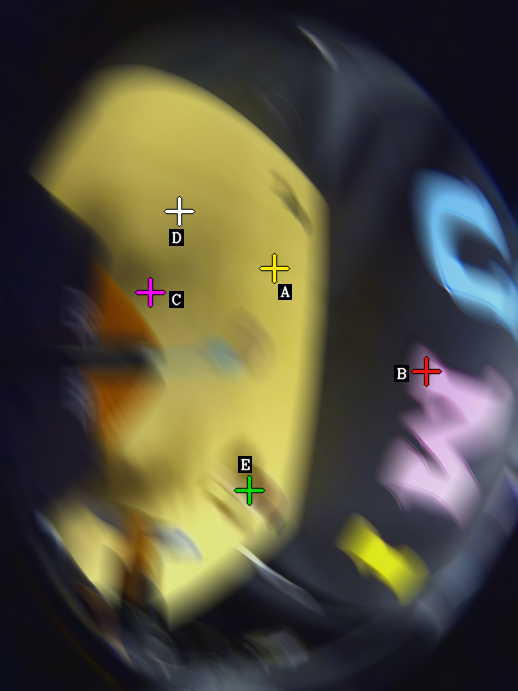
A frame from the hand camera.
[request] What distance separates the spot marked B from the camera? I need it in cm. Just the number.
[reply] 34.6
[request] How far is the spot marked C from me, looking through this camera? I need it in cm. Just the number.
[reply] 24.9
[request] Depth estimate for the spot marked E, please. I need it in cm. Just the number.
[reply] 34.5
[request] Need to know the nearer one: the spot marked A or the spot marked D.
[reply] spot marked D
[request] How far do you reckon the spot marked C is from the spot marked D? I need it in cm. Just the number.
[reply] 12.0
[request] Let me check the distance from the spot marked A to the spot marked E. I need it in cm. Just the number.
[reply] 42.6
